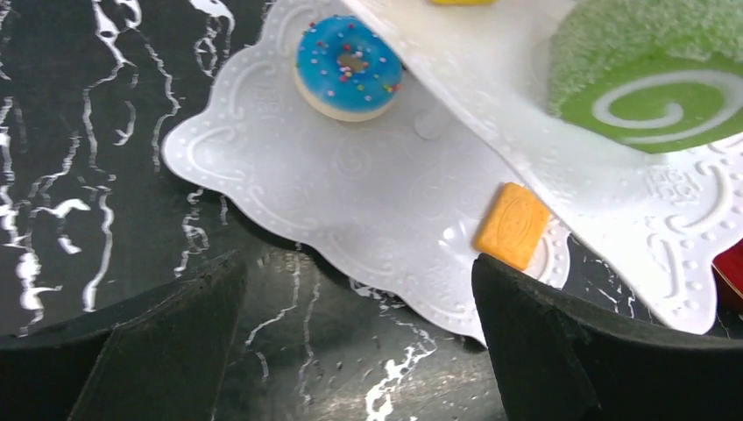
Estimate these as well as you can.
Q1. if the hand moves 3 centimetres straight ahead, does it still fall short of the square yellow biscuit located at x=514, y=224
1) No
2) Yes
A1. 2

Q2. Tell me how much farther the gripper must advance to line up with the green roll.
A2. 1.5 centimetres

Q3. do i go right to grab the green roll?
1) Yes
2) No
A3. 1

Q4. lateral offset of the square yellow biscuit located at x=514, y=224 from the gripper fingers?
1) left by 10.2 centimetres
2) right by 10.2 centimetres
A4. 2

